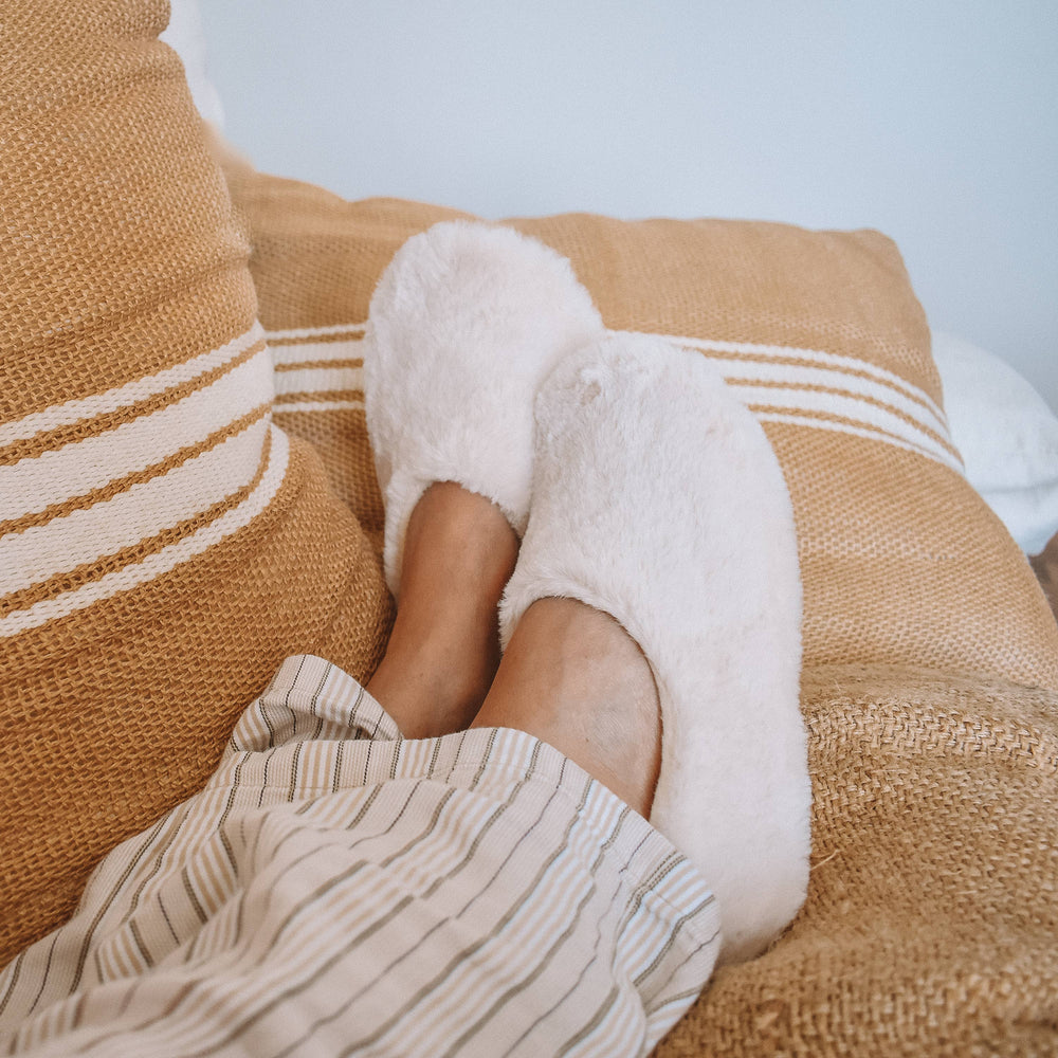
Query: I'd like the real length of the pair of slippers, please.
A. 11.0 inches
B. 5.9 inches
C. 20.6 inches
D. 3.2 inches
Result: A
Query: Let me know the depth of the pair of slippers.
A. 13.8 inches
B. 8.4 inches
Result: A
